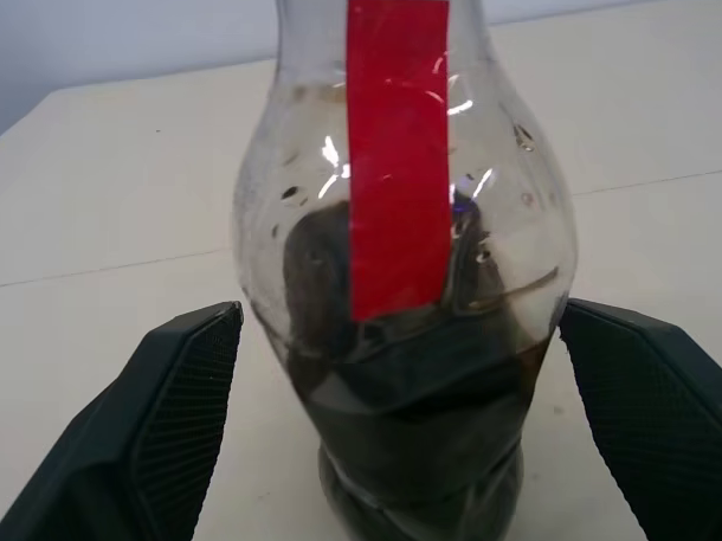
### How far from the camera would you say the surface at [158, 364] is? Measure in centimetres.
6.9 centimeters.

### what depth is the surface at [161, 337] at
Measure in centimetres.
7.5 centimeters.

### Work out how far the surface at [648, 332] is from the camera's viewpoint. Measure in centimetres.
7.4 centimeters.

